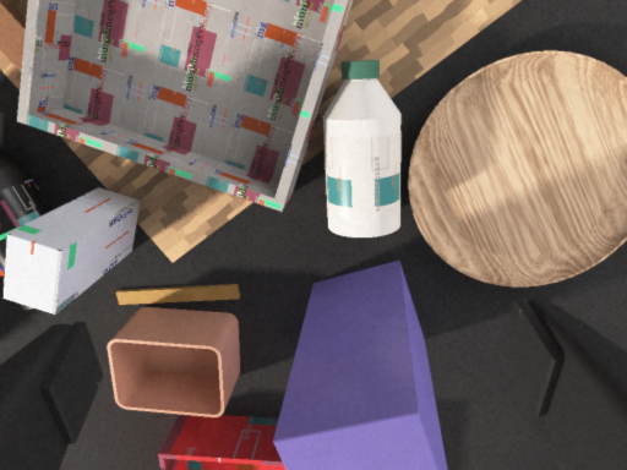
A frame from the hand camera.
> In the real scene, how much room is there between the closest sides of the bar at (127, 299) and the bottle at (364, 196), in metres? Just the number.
0.124
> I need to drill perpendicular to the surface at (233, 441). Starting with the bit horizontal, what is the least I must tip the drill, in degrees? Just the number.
0
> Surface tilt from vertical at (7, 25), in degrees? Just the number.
90
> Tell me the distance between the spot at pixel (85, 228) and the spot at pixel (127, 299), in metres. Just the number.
0.138
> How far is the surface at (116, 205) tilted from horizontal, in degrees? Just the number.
90
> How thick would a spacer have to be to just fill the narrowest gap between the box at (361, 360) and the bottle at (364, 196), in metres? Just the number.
0.047
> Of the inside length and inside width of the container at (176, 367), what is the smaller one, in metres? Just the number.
0.075
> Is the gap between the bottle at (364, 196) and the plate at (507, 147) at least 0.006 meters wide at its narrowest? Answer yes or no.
yes
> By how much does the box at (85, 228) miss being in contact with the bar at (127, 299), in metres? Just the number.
0.043
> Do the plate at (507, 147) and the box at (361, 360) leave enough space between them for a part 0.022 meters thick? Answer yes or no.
yes
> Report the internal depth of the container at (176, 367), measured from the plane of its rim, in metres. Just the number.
0.060
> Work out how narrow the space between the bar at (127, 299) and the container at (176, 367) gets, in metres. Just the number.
0.007
